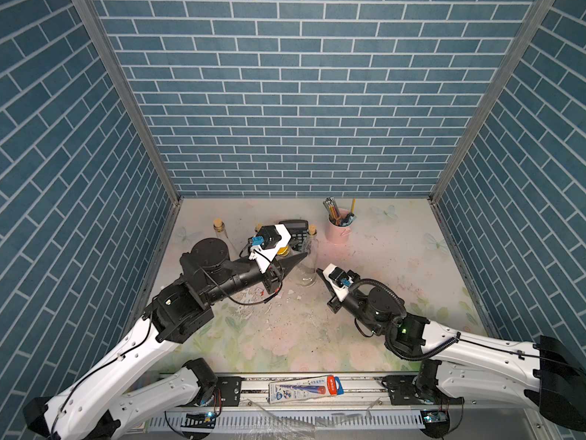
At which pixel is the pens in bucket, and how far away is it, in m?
(329, 203), 0.972 m
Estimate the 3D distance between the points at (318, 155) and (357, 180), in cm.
22.4
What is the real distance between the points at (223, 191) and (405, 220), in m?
0.816
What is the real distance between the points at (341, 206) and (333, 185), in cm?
24.0
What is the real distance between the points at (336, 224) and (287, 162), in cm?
33.0
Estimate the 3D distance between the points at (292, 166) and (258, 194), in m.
0.232
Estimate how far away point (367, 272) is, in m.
0.992
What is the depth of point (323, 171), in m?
1.159
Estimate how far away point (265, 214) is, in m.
1.178
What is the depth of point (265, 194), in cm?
126.9
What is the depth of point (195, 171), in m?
1.173
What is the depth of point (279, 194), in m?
1.273
